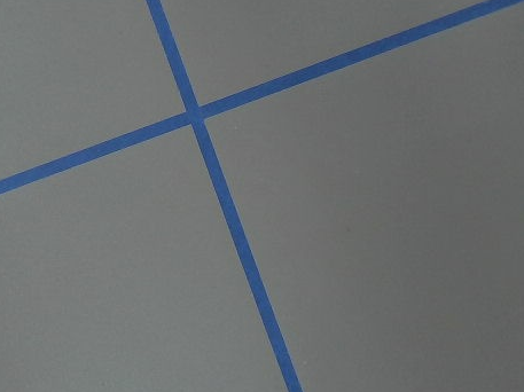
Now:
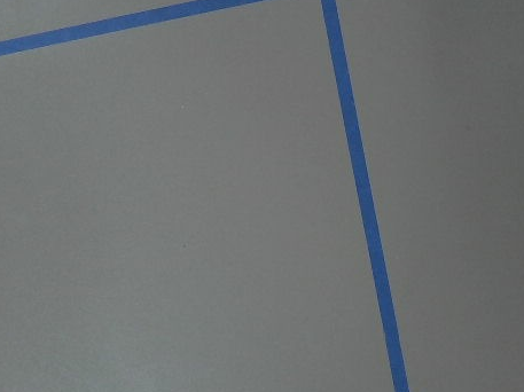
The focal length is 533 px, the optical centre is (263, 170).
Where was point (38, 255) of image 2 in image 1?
out of view
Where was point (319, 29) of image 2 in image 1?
[197, 160]
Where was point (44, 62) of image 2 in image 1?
out of view
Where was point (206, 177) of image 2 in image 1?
[114, 314]
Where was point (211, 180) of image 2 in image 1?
[119, 316]
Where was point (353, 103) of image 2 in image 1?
[240, 223]
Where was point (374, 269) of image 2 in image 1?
[286, 376]
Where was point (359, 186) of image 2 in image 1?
[258, 299]
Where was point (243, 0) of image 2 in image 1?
[123, 144]
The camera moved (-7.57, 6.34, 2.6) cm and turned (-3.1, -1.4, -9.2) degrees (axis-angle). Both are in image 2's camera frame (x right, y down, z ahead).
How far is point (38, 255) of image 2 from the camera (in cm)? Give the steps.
Same point in image 1: out of view, so can't triangulate
Depth by eye ≈ 39.5 cm
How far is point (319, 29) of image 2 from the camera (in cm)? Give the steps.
Same point in image 1: (197, 160)
Lens distortion: small
Corrected for the turn = (197, 160) rotated by (3.1, 1.4, 9.2) degrees = (215, 122)
Shift in x = 215 - 319 = -104 px
Pixels from centre = 215 - 263 = -48 px
Depth = (focal length · move right - pixels from centre · move ahead) / shift = (533 · (-7.57) - (-48) · 2.6) / (-104) = (-4034.81 - (-124.8)) / (-104) = -3910.01 / (-104) = 37.6 cm
